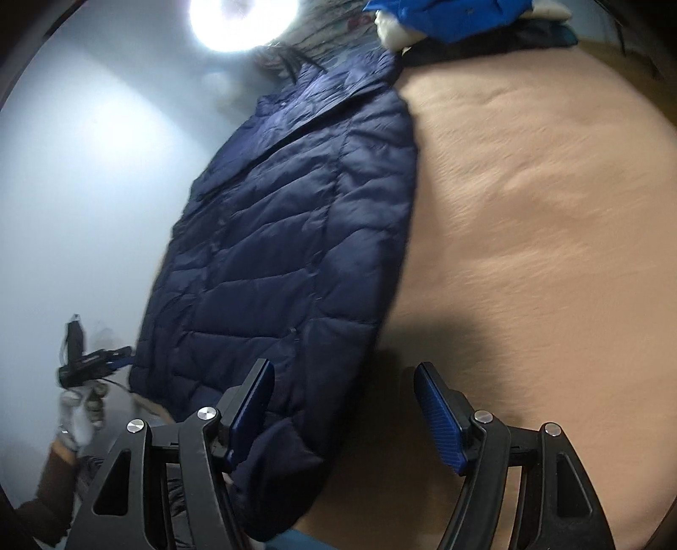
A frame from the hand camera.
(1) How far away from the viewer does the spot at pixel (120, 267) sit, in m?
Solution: 0.521 m.
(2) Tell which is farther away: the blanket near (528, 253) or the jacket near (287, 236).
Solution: The jacket.
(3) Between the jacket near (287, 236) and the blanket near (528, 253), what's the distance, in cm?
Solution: 18.9 cm.
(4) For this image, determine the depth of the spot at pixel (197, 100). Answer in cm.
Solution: 70.4 cm.
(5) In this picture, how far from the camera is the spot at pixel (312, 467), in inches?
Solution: 5.1 in.
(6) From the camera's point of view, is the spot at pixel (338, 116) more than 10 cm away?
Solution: Yes.
